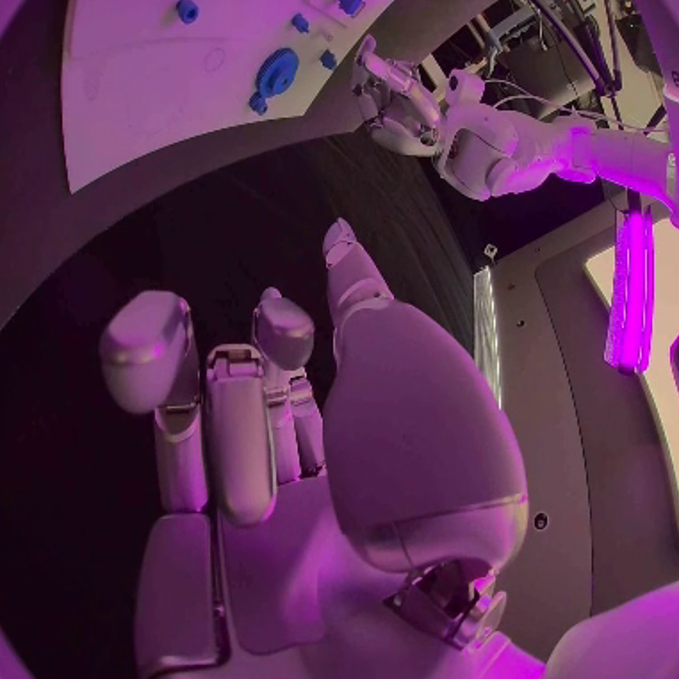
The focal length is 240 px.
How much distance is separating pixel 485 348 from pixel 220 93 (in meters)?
2.261

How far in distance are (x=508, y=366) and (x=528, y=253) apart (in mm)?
1351

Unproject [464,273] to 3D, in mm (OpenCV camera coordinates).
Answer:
(1372, -577, 2393)

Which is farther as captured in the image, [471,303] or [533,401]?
[471,303]

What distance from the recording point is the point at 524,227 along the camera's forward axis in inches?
85.29

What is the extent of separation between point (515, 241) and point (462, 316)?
116.3cm

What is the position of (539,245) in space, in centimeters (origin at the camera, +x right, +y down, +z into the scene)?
(229.6, -86.0, 211.1)

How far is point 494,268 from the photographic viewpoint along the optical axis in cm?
243.2

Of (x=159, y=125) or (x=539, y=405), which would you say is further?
(x=539, y=405)

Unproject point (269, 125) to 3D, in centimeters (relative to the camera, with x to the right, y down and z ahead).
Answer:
(-12.3, -30.2, 34.9)

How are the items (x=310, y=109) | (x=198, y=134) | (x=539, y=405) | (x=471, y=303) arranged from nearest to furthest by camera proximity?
(x=198, y=134), (x=310, y=109), (x=539, y=405), (x=471, y=303)

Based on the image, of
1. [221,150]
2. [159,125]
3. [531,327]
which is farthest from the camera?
[531,327]

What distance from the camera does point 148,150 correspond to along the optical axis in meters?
0.179

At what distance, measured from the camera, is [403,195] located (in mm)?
1760

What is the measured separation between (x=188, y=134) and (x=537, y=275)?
9.187 feet

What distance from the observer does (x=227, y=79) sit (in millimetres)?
187

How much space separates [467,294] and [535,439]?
4.841 ft

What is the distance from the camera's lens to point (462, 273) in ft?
7.759

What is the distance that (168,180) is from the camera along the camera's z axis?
0.829 feet

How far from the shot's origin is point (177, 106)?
0.540 ft

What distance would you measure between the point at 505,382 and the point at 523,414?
28.7 cm

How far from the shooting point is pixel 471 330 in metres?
2.216

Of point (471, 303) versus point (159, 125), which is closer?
point (159, 125)
